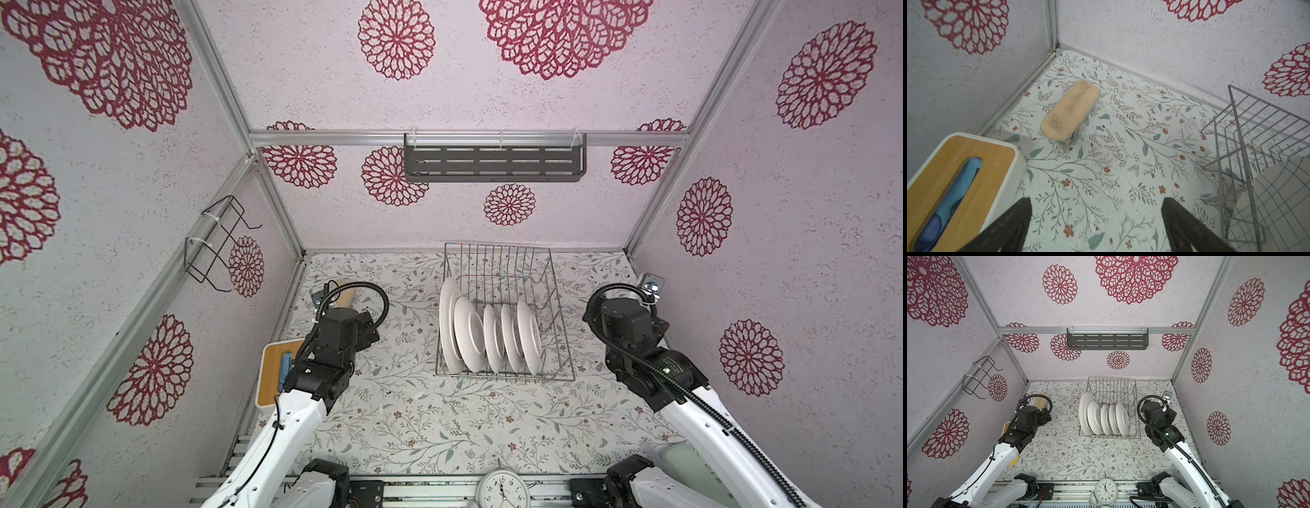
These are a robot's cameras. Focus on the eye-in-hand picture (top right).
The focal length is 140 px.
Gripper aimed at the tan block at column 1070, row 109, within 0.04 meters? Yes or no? no
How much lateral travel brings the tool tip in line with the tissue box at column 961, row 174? left 22 centimeters
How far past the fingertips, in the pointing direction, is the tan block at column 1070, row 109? 24 centimeters
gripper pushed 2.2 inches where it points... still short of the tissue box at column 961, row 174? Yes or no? yes
